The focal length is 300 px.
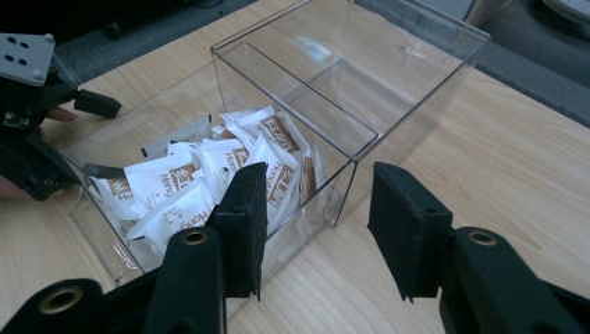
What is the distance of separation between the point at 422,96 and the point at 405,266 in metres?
0.334

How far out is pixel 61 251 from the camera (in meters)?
0.265

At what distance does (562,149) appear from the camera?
0.336 meters

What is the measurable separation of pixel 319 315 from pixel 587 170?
1.065ft

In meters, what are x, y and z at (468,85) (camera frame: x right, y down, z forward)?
(0.225, -0.105, 0.389)

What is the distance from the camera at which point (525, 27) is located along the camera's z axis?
1449 millimetres

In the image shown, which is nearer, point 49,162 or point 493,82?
point 49,162

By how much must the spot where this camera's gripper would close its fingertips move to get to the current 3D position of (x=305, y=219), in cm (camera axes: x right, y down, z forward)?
(-0.1, 3.2, 11.2)

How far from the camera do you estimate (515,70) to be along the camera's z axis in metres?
1.286

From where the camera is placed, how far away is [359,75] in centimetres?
39.3

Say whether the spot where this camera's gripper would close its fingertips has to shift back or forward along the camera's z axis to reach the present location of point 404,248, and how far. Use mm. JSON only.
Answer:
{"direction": "back", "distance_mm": 34}

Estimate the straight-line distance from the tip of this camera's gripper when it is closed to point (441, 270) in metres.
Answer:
0.051

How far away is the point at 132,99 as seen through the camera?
36.3cm

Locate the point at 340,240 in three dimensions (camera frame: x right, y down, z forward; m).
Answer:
(0.042, 0.067, 0.275)

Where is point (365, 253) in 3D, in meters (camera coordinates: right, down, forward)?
(0.063, 0.078, 0.269)

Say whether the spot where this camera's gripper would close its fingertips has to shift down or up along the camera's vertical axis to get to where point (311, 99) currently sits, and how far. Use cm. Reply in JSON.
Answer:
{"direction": "up", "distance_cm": 5.8}

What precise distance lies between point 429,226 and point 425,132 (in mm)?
285

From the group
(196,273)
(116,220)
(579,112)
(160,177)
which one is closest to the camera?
(196,273)

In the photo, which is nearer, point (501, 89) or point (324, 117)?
point (324, 117)

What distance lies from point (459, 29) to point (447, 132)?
114mm

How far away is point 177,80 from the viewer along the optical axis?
382mm

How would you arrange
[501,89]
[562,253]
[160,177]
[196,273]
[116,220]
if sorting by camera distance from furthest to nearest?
[501,89], [562,253], [160,177], [116,220], [196,273]

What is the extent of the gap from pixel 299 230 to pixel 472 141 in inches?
9.38

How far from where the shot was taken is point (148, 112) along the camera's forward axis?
23.5 cm

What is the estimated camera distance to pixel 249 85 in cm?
24.3

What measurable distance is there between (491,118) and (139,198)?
383 mm
